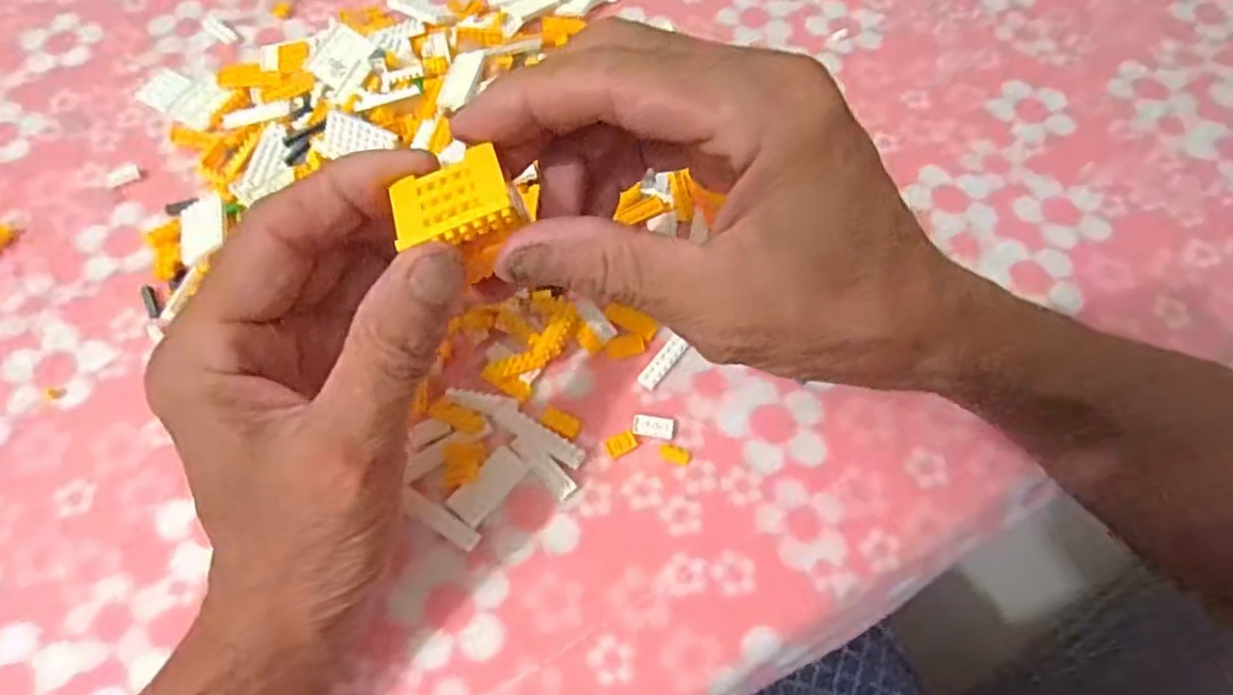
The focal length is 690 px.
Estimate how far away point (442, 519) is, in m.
0.264
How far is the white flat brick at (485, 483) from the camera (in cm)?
27.3
